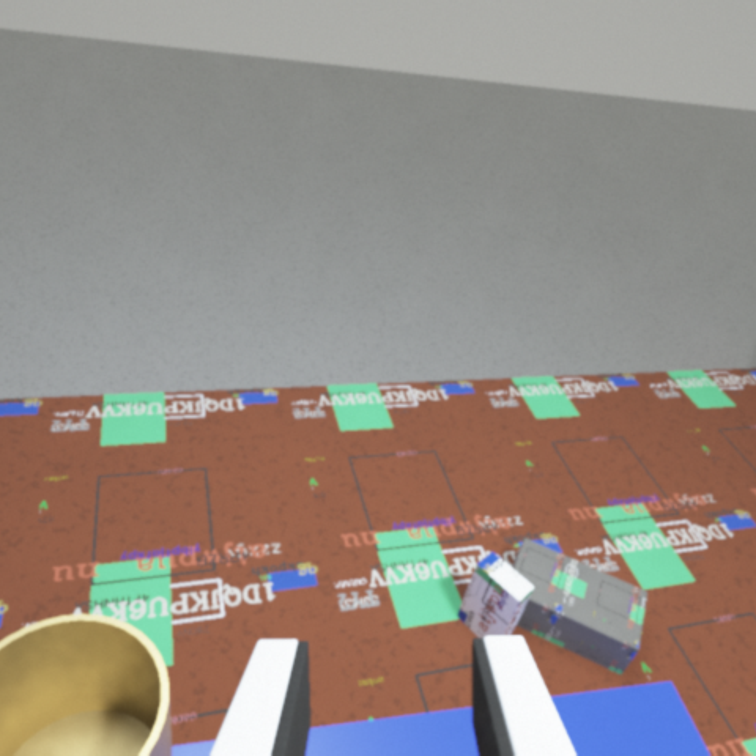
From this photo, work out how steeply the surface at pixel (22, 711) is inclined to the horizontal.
90°
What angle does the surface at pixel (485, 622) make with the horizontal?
90°
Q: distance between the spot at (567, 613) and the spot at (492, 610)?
52 millimeters
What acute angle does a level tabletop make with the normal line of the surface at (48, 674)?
0°
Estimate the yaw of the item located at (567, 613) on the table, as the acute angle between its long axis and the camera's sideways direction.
25°
